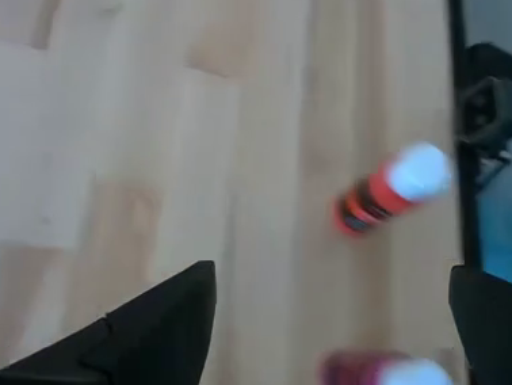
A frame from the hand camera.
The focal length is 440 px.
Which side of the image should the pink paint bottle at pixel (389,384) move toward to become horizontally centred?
left
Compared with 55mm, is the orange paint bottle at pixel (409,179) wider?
no
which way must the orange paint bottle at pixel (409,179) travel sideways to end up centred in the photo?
left
